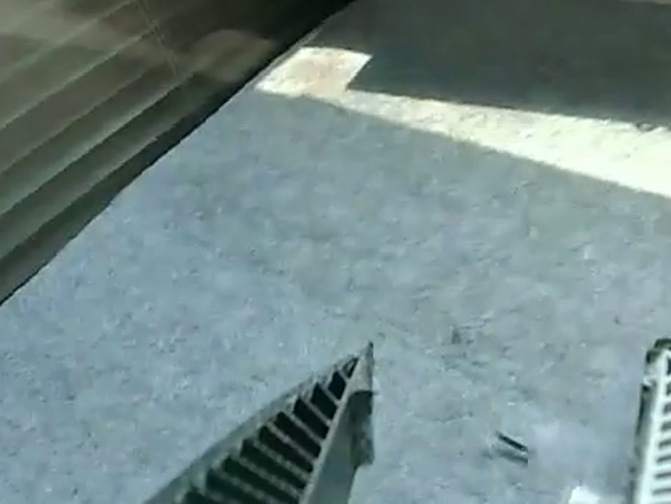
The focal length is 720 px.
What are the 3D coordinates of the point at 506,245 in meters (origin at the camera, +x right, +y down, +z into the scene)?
(0.083, -0.003, 0.346)

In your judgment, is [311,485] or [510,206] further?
[510,206]

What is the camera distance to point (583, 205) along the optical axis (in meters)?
0.35

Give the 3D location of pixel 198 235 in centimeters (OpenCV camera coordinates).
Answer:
(-7.9, -0.9, 42.8)

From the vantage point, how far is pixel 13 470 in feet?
1.16

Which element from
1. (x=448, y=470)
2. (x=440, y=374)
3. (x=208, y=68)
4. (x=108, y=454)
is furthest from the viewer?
(x=208, y=68)

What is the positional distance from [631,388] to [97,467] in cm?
23.5

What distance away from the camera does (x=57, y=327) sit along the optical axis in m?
0.41

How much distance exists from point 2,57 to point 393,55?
0.782 feet

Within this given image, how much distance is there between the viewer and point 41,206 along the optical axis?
1.571 ft

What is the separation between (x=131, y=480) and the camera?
1.076 ft

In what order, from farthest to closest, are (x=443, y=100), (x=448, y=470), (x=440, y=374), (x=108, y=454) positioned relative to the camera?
1. (x=443, y=100)
2. (x=108, y=454)
3. (x=440, y=374)
4. (x=448, y=470)

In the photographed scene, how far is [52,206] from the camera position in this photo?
484 mm

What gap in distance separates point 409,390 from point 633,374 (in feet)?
0.30

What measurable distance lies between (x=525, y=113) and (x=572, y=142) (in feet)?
0.13

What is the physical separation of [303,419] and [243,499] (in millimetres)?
23

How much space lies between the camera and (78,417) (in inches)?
14.30

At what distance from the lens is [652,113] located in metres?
0.38

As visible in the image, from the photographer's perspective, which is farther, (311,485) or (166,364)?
(166,364)

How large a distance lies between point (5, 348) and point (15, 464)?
8.1cm

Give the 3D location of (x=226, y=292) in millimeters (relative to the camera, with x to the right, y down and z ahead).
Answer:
(-57, 21, 388)

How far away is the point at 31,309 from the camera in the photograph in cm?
43.0

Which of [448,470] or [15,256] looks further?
[15,256]
